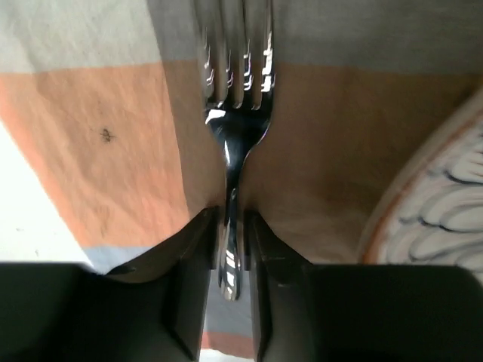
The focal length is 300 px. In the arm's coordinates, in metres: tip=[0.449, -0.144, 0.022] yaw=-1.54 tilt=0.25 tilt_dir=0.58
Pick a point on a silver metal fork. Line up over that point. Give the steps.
Silver metal fork: at (235, 128)
Going straight down, the gripper lands at: (229, 216)
Error right in the image ≈ 0.005 m
Error up in the image ≈ 0.054 m
Image right, in the arm's axes = (cos(yaw), sin(yaw)) = (cos(-1.54), sin(-1.54)) = (0.031, -1.000)
Image up, in the arm's axes = (-sin(yaw), cos(yaw)) = (1.000, 0.031)
Move = error right × image right + error up × image up = 0.005 × (0.031, -1.000) + 0.054 × (1.000, 0.031) = (0.054, -0.003) m
Target = tip + move = (0.449, -0.144) + (0.054, -0.003) = (0.503, -0.147) m
Distance to move = √(0.054² + (-0.003)²) = 0.054 m
Lined up already (within 0.02 m)? 0.054 ≥ 0.02, so no
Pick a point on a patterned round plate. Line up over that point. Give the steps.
Patterned round plate: at (445, 204)
Going straight down, the gripper lands at: (229, 216)
Error right in the image ≈ 0.087 m
Error up in the image ≈ 0.030 m
Image right, in the arm's axes = (cos(yaw), sin(yaw)) = (cos(-1.54), sin(-1.54)) = (0.031, -1.000)
Image up, in the arm's axes = (-sin(yaw), cos(yaw)) = (1.000, 0.031)
Move = error right × image right + error up × image up = 0.087 × (0.031, -1.000) + 0.030 × (1.000, 0.031) = (0.033, -0.086) m
Target = tip + move = (0.449, -0.144) + (0.033, -0.086) = (0.482, -0.230) m
Distance to move = √(0.033² + (-0.086)²) = 0.092 m
Lined up already (within 0.02 m)? 0.092 ≥ 0.02, so no
